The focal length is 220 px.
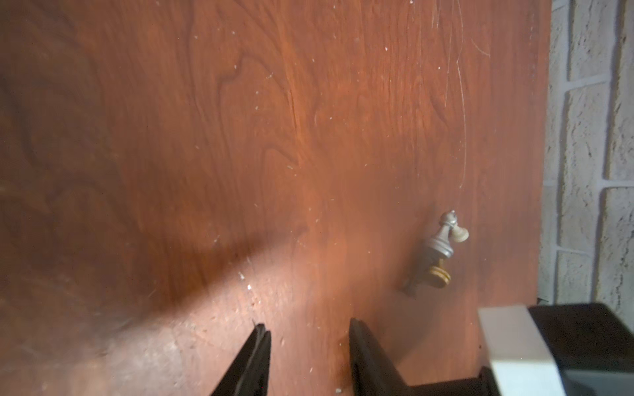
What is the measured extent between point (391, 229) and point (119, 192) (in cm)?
17.6

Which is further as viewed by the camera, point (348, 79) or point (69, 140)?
point (348, 79)

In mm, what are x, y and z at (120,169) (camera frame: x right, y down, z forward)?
(-85, -13, 97)

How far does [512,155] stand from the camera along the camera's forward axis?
28.7cm

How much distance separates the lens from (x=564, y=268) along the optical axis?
40.9cm

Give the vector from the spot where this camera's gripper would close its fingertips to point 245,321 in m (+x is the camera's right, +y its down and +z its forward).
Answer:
(-0.040, 0.016, 0.035)

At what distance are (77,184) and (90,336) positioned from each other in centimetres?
6.3

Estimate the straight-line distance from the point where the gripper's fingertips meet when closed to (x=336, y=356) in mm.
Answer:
95

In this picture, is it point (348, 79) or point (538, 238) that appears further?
point (538, 238)

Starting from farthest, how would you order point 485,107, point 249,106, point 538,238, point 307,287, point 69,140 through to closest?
point 538,238
point 485,107
point 307,287
point 249,106
point 69,140

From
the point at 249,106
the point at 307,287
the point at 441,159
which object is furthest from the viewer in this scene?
the point at 441,159

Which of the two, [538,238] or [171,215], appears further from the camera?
[538,238]

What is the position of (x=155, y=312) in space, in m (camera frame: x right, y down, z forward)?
(-0.077, 0.051, 0.108)

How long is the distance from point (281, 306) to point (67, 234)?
0.108 metres

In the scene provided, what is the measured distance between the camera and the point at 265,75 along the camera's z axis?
0.125m

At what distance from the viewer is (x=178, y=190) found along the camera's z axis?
0.109 m

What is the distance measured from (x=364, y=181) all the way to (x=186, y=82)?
4.84 inches

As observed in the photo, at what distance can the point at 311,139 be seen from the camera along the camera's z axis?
14.2cm

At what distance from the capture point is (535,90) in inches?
12.10

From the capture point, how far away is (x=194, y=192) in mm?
112

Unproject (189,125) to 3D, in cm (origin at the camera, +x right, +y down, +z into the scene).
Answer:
(-6.1, -3.5, 10.9)

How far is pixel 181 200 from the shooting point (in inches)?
4.32

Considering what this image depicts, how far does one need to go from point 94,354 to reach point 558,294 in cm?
66.7

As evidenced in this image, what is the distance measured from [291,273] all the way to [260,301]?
2.4 centimetres

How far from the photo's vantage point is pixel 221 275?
12.2 centimetres

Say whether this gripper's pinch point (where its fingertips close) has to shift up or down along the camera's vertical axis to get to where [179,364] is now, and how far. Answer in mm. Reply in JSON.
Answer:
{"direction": "down", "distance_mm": 29}

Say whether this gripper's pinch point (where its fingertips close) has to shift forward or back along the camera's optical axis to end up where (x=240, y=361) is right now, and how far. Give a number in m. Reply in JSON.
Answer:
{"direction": "back", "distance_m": 0.028}
